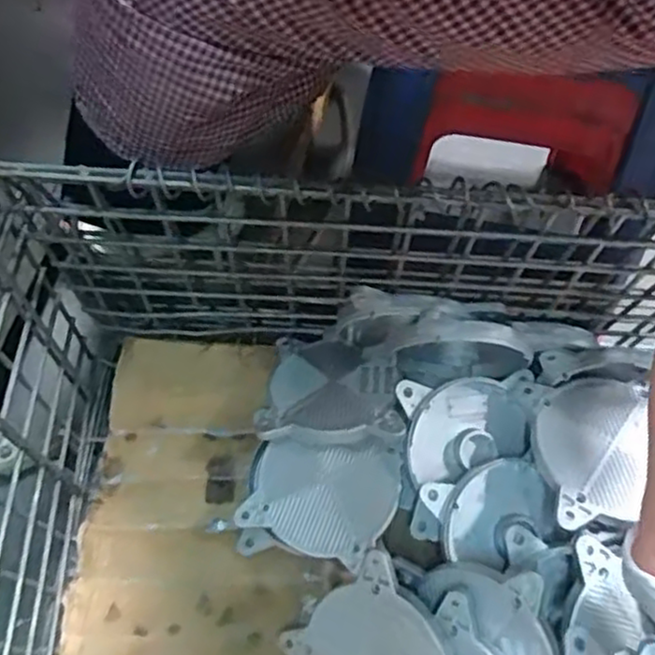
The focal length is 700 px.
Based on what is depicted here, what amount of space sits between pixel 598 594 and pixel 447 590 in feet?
0.397

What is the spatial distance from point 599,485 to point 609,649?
12.7cm

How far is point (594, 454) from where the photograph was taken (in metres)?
0.667

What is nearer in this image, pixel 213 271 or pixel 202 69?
pixel 202 69

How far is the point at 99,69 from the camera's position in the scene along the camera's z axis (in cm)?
51.8

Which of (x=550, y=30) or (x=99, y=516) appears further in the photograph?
(x=99, y=516)

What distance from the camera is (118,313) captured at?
2.393 ft

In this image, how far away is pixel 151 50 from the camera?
46.9 cm

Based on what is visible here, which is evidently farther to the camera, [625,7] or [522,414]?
[522,414]

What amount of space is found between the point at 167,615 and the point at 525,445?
0.381 metres

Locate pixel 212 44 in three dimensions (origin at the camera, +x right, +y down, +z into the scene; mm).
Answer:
(-81, -200, 464)

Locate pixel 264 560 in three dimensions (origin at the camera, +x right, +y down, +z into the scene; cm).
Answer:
(-6.4, 22.3, 72.6)

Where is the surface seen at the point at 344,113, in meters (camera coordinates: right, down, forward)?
(0.027, -0.357, 1.113)

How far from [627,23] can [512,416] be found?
43.9 centimetres

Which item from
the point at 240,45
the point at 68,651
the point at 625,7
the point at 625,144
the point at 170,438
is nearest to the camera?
the point at 625,7

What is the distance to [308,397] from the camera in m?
0.726

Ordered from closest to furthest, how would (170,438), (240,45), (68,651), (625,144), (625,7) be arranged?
(625,7) → (240,45) → (625,144) → (68,651) → (170,438)

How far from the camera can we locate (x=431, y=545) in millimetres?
722

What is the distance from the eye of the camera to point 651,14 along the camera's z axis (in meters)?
0.359

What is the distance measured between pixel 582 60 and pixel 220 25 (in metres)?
0.235

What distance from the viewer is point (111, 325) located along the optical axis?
0.748m

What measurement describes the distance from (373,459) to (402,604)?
13.2 cm

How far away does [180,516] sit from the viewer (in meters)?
0.744
